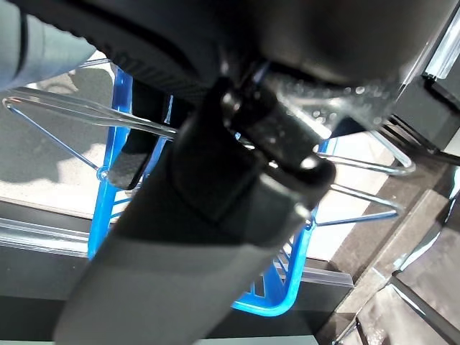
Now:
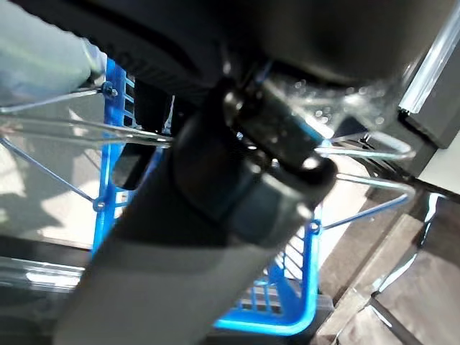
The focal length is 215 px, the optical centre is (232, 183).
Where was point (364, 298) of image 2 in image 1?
[385, 277]
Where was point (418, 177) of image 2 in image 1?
[444, 149]
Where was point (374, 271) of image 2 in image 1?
[396, 249]
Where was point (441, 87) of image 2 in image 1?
out of view
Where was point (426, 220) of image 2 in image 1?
[451, 196]
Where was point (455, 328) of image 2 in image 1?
out of view
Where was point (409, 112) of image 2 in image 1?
[436, 78]
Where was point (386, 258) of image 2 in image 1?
[408, 236]
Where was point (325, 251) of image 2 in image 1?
[343, 231]
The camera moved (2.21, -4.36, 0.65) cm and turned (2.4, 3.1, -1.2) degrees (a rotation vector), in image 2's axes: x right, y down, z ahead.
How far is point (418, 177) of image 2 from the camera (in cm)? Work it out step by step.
Match in image 1: (444, 149)
Lens distortion: small
With the camera's turn undone = (444, 149) rotated by (-2.4, -3.1, 1.2) degrees = (422, 164)
Disparity in y = 164 - 177 = -13 px
Pixels from centre = 164 - 183 = -19 px
Depth = (focal length * move down - pixels from centre * move ahead) / disparity = (215 * (-4.36) - (-19) * 0.65) / (-13) = (-937.4 - (-12.35)) / (-13) = -925.05 / (-13) = 71.2 cm
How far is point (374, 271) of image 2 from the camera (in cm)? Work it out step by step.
Match in image 1: (396, 249)
Lens distortion: small
With the camera's turn undone = (396, 249) rotated by (-2.4, -3.1, 1.2) degrees = (379, 259)
Disparity in y = 259 - 271 = -12 px
Pixels from centre = 259 - 183 = 76 px
Depth = (focal length * move down - pixels from centre * move ahead) / disparity = (215 * (-4.36) - 76 * 0.65) / (-12) = (-937.4 - 49.4) / (-12) = -986.8 / (-12) = 82.2 cm
